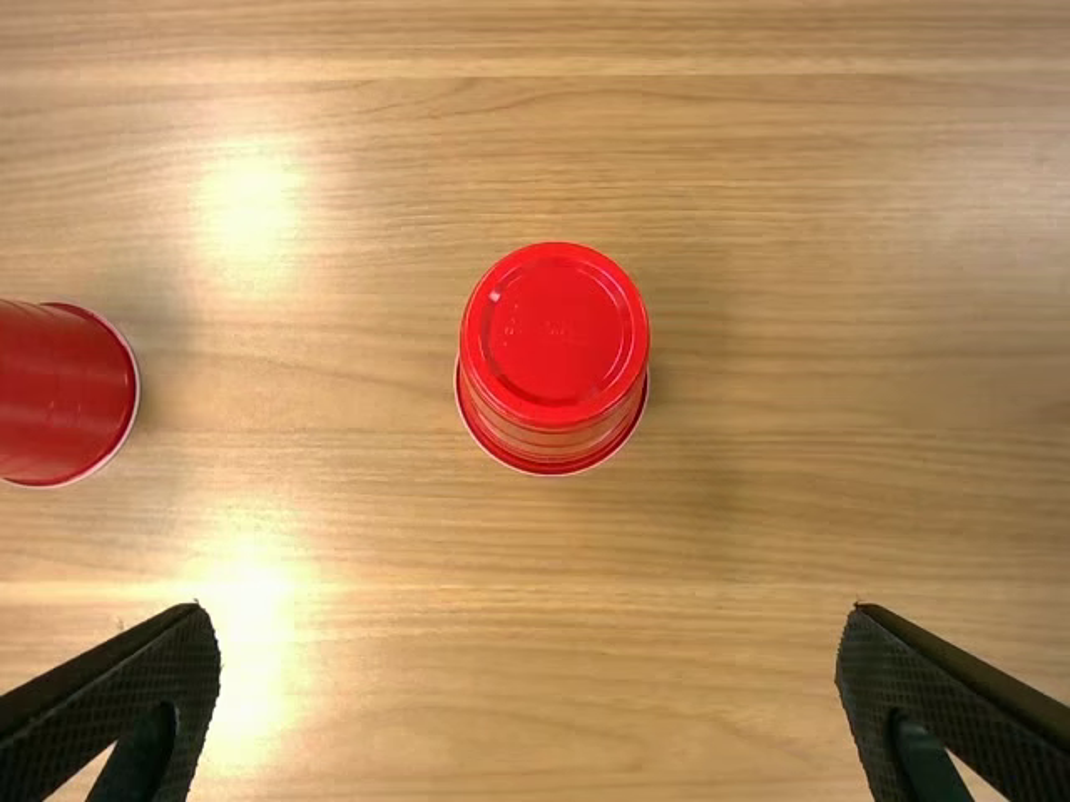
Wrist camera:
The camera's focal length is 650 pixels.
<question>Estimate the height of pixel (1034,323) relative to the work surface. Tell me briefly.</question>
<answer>Its height is 0.000 meters.</answer>
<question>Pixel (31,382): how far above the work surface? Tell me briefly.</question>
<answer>It's 0.059 meters up.</answer>
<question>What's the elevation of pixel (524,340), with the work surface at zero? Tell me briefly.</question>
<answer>Its height is 0.112 meters.</answer>
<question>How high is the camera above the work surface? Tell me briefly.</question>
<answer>It's 0.324 meters up.</answer>
